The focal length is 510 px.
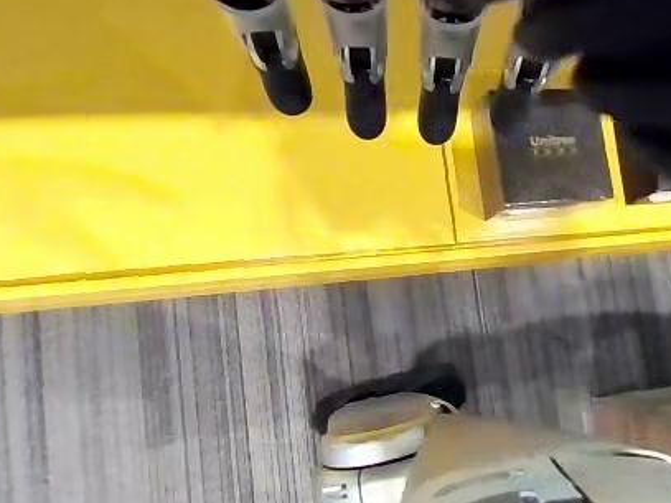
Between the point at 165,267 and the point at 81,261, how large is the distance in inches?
1.99

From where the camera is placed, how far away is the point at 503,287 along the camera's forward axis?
610 millimetres

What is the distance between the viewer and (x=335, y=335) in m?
0.611

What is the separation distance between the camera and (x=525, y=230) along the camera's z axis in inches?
15.71

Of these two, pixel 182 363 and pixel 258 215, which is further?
pixel 182 363

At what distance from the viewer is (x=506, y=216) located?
391mm

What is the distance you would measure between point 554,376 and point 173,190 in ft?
1.545

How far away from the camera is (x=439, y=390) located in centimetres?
59.2

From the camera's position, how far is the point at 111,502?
1.920 ft

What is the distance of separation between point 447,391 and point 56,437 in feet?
1.414

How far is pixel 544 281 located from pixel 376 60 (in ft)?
1.714

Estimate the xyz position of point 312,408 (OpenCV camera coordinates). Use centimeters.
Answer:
(-2.6, 18.4, 59.9)

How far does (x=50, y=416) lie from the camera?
60.2cm

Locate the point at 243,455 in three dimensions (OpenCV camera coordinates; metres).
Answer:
(-0.103, 0.232, 0.591)

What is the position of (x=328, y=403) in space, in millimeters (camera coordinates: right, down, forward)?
(-7, 179, 601)

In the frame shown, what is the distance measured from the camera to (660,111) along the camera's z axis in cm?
5.7

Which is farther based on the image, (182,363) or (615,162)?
(182,363)

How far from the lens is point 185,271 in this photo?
366 millimetres

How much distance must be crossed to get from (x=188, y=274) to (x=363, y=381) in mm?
302

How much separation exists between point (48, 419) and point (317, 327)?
300mm
